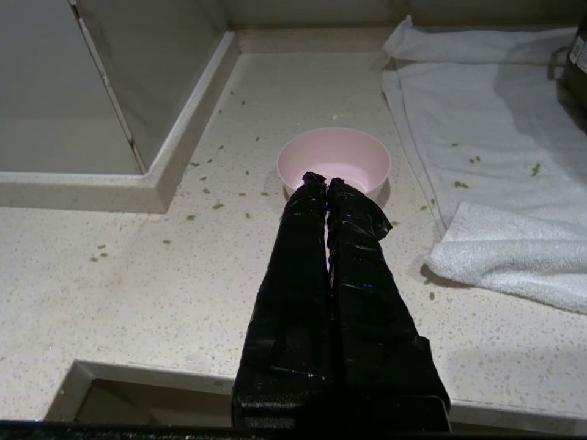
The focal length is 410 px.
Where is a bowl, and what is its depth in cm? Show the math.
Location: (334, 153)
Edges: (277, 159), (390, 167)
Size in pixels = sqrt((390 - 277)^2 + (167 - 159)^2) = 113 px
Real size: about 12.0 cm
Distance from the camera = focal length * real size / size in pixels = 410 * 12.0 / 113 = 43.5 cm
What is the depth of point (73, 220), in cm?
44.4
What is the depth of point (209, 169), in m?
0.488
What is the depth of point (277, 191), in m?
0.452
